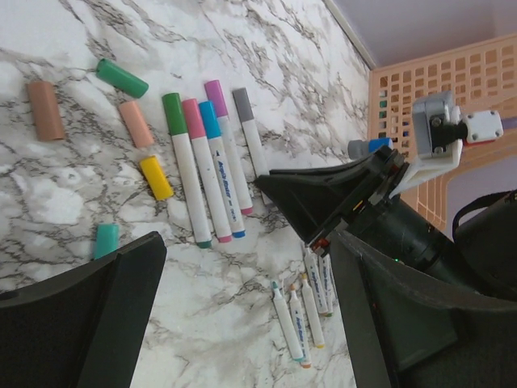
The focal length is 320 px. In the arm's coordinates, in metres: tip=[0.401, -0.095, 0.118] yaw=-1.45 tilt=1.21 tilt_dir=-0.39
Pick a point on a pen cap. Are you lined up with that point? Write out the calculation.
Pen cap: pixel (207, 109)
Going straight down, the gripper lands at: (128, 234)
Gap right in the picture ≈ 0.057 m
Gap up in the picture ≈ 0.099 m
Picture right, in the arm's axes = (cos(yaw), sin(yaw)) = (cos(-1.45), sin(-1.45)) = (0.121, -0.993)
Picture up, in the arm's axes = (-sin(yaw), cos(yaw)) = (0.993, 0.121)
Move = gap right × picture right + gap up × picture up = 0.057 × (0.121, -0.993) + 0.099 × (0.993, 0.121) = (0.105, -0.045) m
New position = tip + move = (0.401, -0.095) + (0.105, -0.045) = (0.506, -0.140) m
Length of the move = √(0.105² + (-0.045)²) = 0.114 m
Lined up (within 0.02 m)? 0.114 ≥ 0.02, so no
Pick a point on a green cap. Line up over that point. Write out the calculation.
Green cap: pixel (176, 123)
Going straight down, the gripper lands at: (128, 234)
Gap right in the picture ≈ 0.029 m
Gap up in the picture ≈ 0.081 m
Picture right, in the arm's axes = (cos(yaw), sin(yaw)) = (cos(-1.45), sin(-1.45)) = (0.121, -0.993)
Picture up, in the arm's axes = (-sin(yaw), cos(yaw)) = (0.993, 0.121)
Move = gap right × picture right + gap up × picture up = 0.029 × (0.121, -0.993) + 0.081 × (0.993, 0.121) = (0.084, -0.019) m
New position = tip + move = (0.401, -0.095) + (0.084, -0.019) = (0.485, -0.114) m
Length of the move = √(0.084² + (-0.019)²) = 0.086 m
Lined up before the move (within 0.02 m)? 0.086 ≥ 0.02, so no
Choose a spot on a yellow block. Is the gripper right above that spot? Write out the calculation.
Yellow block: pixel (153, 173)
Going straight down, the gripper lands at: (128, 234)
Gap right in the picture ≈ 0.012 m
Gap up in the picture ≈ 0.041 m
Picture right, in the arm's axes = (cos(yaw), sin(yaw)) = (cos(-1.45), sin(-1.45)) = (0.121, -0.993)
Picture up, in the arm's axes = (-sin(yaw), cos(yaw)) = (0.993, 0.121)
Move = gap right × picture right + gap up × picture up = 0.012 × (0.121, -0.993) + 0.041 × (0.993, 0.121) = (0.042, -0.007) m
New position = tip + move = (0.401, -0.095) + (0.042, -0.007) = (0.443, -0.102) m
Length of the move = √(0.042² + (-0.007)²) = 0.043 m
Lined up (within 0.02 m)? 0.043 ≥ 0.02, so no
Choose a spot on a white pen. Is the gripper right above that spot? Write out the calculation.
White pen: pixel (284, 317)
Going straight down, the gripper lands at: (128, 234)
Gap right in the picture ≈ 0.184 m
Gap up in the picture ≈ -0.096 m
Picture right, in the arm's axes = (cos(yaw), sin(yaw)) = (cos(-1.45), sin(-1.45)) = (0.121, -0.993)
Picture up, in the arm's axes = (-sin(yaw), cos(yaw)) = (0.993, 0.121)
Move = gap right × picture right + gap up × picture up = 0.184 × (0.121, -0.993) + (-0.096) × (0.993, 0.121) = (-0.073, -0.194) m
New position = tip + move = (0.401, -0.095) + (-0.073, -0.194) = (0.328, -0.289) m
Length of the move = √((-0.073)² + (-0.194)²) = 0.207 m
Lined up (within 0.02 m)? 0.207 ≥ 0.02, so no
